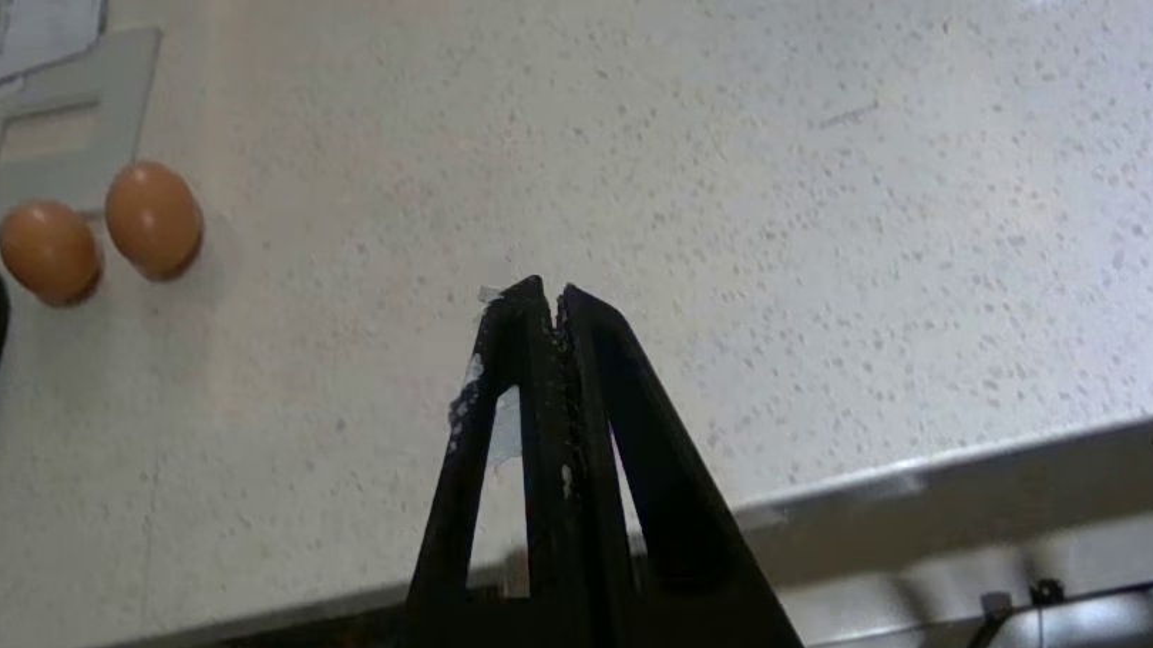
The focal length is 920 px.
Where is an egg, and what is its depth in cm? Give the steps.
Pixel: (44, 239)
Endpoints: (26, 204), (75, 302)
Size in the image = √((75 - 26)² + (302 - 204)²) = 110 px
Physical size ≈ 5.7 cm
Depth = focal length · physical size / size in the image = 920 · 5.7 / 110 = 47.7 cm
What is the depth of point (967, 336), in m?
0.338
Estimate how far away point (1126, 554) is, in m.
0.987
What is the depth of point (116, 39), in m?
0.570
